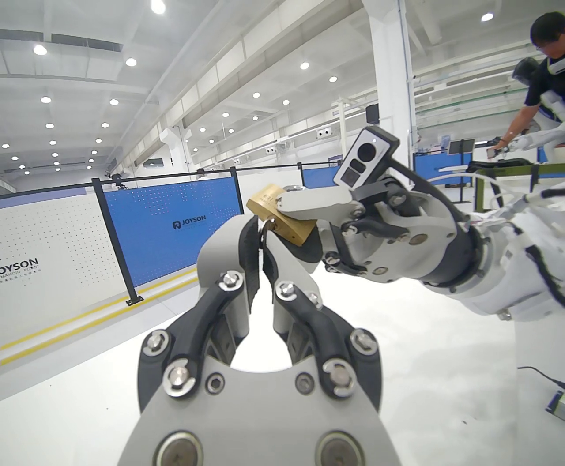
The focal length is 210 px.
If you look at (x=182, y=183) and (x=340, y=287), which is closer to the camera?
(x=340, y=287)

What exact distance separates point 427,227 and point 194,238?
238.8cm

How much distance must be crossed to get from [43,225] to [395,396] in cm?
222.4

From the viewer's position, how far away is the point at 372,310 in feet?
1.399

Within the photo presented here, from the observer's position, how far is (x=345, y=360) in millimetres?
61

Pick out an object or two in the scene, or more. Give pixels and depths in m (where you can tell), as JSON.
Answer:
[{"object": "brass lock", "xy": [264, 203], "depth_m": 0.146}, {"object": "small dark key", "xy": [264, 232]}]

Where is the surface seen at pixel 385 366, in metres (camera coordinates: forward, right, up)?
(0.295, 0.172, -0.191)

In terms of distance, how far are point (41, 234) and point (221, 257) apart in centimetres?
215.6

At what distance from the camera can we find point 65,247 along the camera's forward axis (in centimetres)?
158.1

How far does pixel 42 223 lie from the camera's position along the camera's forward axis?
146.6 cm

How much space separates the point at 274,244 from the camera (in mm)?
114

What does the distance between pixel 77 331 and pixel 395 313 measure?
2141 millimetres

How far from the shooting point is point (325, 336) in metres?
0.066

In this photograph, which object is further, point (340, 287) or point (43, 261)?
point (43, 261)

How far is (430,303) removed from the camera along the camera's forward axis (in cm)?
41.2

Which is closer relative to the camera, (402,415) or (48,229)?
(402,415)

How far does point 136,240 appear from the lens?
193.6cm

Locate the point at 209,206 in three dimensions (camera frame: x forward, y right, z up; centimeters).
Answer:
(244.1, -66.6, 33.5)
